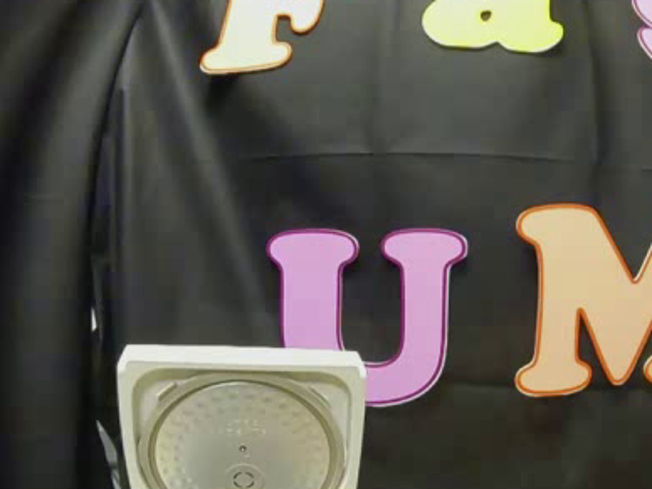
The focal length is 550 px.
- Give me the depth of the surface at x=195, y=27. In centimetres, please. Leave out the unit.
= 96.5
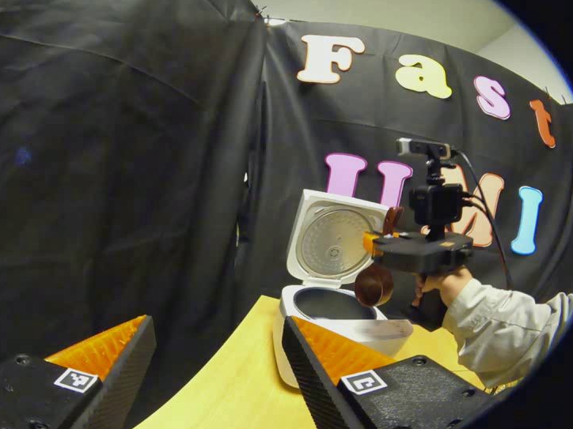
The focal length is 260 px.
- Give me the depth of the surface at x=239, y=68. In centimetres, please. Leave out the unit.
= 80.7
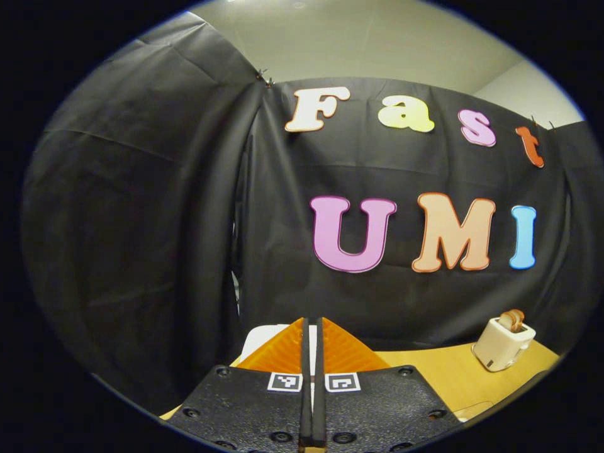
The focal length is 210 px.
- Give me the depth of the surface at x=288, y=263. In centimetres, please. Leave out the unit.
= 74.9
